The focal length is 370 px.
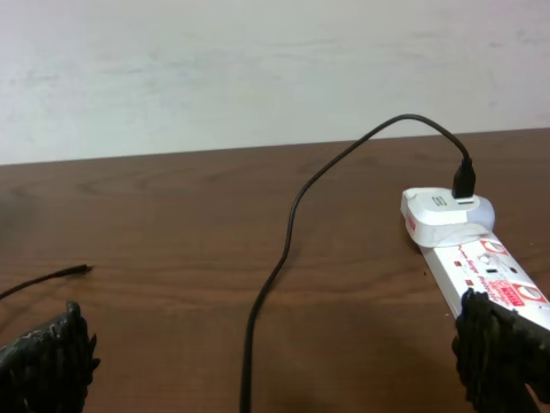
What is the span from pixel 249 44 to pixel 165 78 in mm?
139

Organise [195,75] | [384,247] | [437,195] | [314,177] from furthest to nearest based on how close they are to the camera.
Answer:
[195,75] > [314,177] > [384,247] > [437,195]

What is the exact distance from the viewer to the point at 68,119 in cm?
60.1

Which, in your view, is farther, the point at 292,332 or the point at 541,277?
the point at 541,277

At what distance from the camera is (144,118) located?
1.962ft

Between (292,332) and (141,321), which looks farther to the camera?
(141,321)

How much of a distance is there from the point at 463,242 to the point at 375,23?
0.347m

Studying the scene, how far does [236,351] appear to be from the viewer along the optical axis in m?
0.285

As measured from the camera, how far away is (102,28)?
0.530 meters

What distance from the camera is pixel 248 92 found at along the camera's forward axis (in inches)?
22.53

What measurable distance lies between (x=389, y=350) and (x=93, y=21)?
56.7cm

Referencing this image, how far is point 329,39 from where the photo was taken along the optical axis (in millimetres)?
532

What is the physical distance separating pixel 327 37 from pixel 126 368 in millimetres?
481

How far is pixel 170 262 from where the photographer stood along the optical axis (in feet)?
1.258

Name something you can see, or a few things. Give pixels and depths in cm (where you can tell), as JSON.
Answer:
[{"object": "cable", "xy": [285, 252]}, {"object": "socket strip", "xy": [492, 275], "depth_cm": 29.7}]

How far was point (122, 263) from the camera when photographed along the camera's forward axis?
0.390 m

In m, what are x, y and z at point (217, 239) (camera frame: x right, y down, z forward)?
(-0.064, 0.036, 0.413)

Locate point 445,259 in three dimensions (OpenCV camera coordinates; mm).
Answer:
(144, 45, 317)
